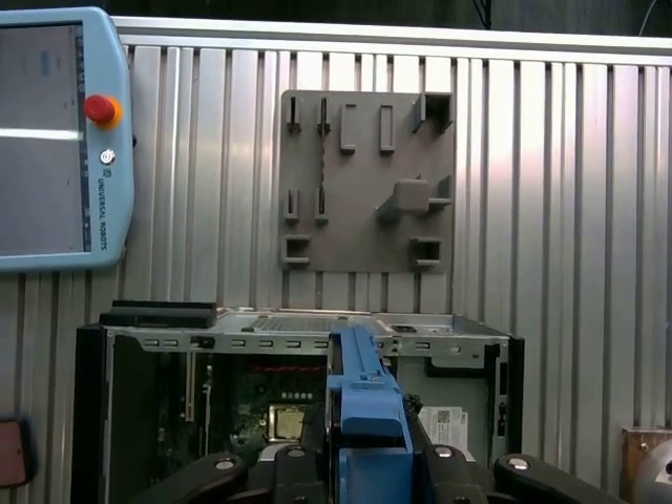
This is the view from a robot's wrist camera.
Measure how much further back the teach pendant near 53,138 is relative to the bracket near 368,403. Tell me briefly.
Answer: Just about 33.3 cm.
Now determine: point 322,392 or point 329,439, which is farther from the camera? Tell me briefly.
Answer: It's point 322,392.
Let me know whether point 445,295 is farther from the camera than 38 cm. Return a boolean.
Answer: true
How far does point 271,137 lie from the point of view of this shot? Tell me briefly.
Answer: Approximately 50.3 cm.
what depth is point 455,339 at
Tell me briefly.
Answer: Point 455,339 sits about 33.4 cm away.
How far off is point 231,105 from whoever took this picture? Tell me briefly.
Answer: That's 50.3 cm.
